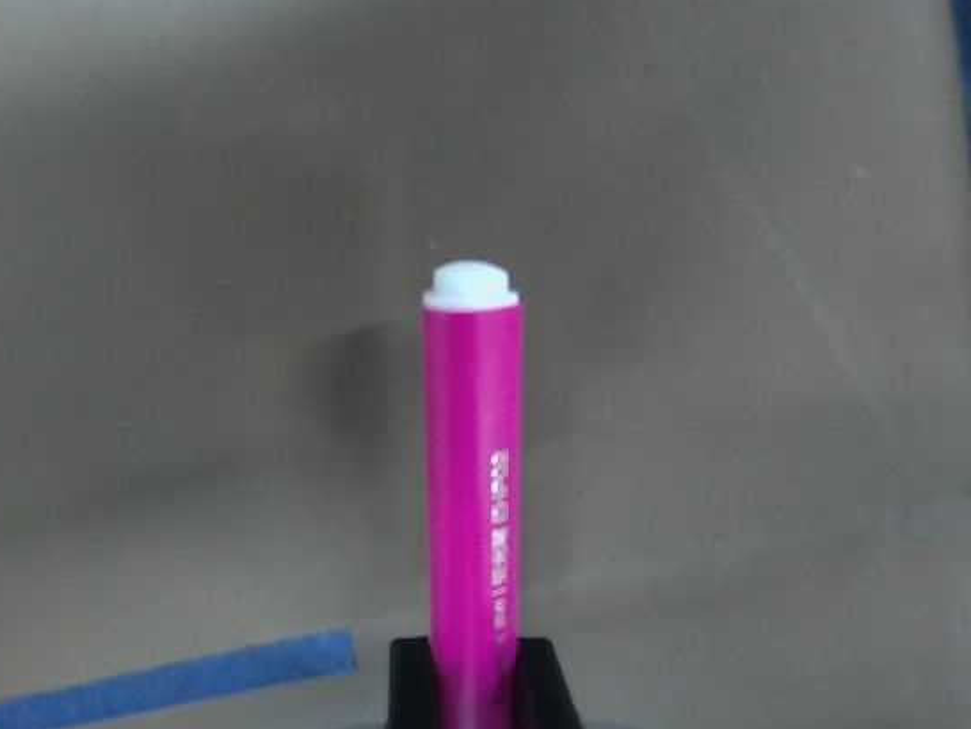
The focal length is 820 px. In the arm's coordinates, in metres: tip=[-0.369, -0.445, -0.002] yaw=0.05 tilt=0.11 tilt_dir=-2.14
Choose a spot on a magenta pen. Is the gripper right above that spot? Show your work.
Magenta pen: at (473, 498)
Going straight down, the gripper lands at: (470, 690)
Gap right in the image ~ 0.001 m
Gap up in the image ~ 0.045 m
Image right, in the arm's axes = (cos(yaw), sin(yaw)) = (cos(0.05), sin(0.05)) = (0.999, 0.050)
Image up, in the arm's axes = (-sin(yaw), cos(yaw)) = (-0.050, 0.999)
Move = gap right * image right + gap up * image up = 0.001 * (0.999, 0.050) + 0.045 * (-0.050, 0.999) = (-0.001, 0.045) m
New position = tip + move = (-0.369, -0.445) + (-0.001, 0.045) = (-0.370, -0.400) m
Length of the move = sqrt((-0.001)**2 + 0.045**2) = 0.045 m
Lined up (within 0.02 m)? 0.045 >= 0.02, so no
